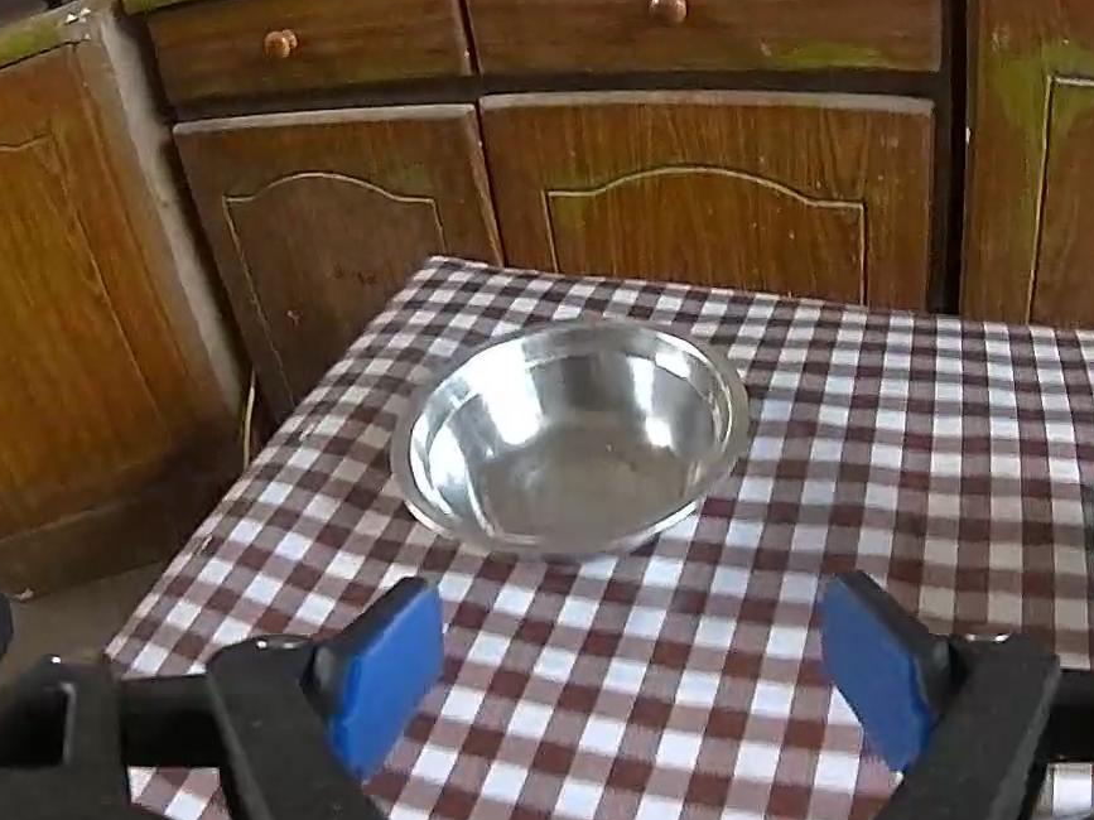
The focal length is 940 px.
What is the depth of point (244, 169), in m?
0.872
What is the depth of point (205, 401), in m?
1.032
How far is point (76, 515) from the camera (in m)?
1.023
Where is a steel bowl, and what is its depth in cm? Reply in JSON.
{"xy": [579, 437], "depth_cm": 49.7}
